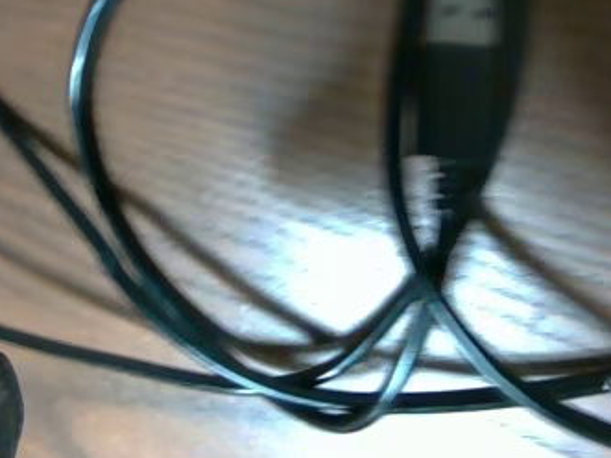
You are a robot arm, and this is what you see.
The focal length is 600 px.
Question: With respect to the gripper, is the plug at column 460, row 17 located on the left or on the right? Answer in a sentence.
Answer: With the gripper as reference, the plug at column 460, row 17 sits to the right.

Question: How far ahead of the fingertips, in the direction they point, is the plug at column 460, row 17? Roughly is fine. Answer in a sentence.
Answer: Only counting the approach direction, the plug at column 460, row 17 is forward of the fingertip plane by 2 in.

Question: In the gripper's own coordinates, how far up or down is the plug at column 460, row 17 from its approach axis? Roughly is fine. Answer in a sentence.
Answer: The end-effector-frame vertical offset from the gripper line to the plug at column 460, row 17 comes out to 2 in up.

